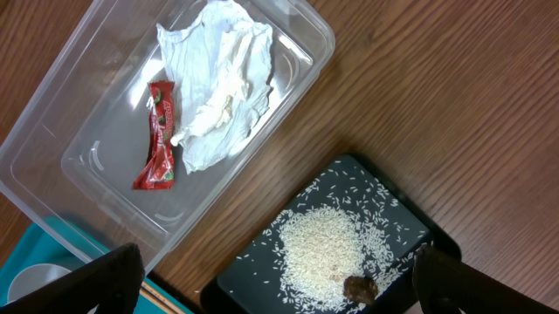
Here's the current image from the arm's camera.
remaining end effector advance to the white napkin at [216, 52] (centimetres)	27.1
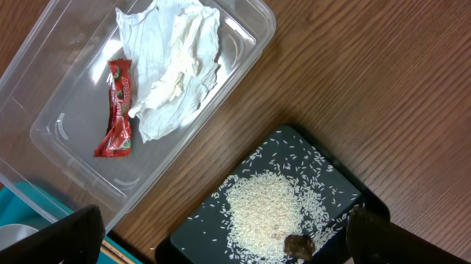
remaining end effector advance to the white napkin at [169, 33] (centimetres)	27.2
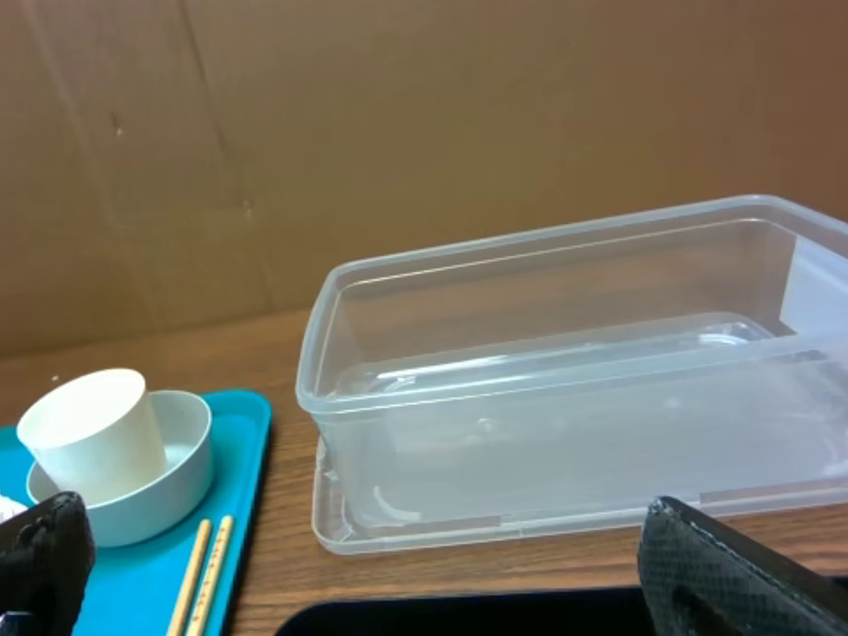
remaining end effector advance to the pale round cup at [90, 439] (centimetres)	18.8
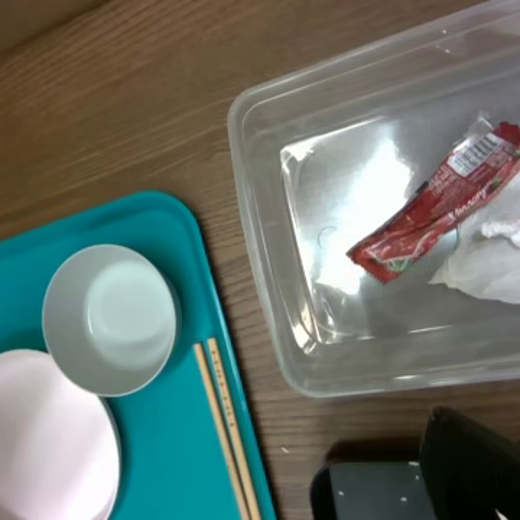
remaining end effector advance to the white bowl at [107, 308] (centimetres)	29.0
